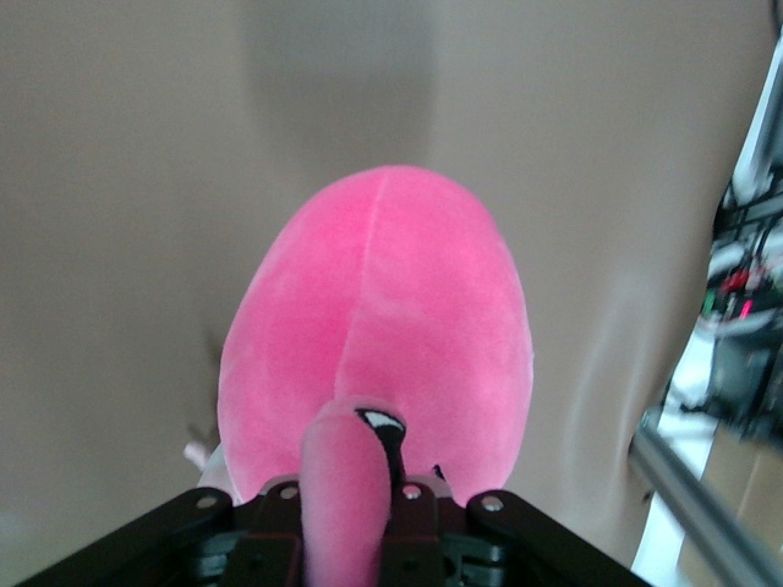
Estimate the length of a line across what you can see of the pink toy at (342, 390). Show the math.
Actual span ≈ 14.8 cm
Endpoints: (230, 476), (512, 261)
Apparent span = √((512 - 230)² + (476 - 261)²) = 355 px
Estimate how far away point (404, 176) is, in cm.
20.4
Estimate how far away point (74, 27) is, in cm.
39.0
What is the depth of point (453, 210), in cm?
20.7
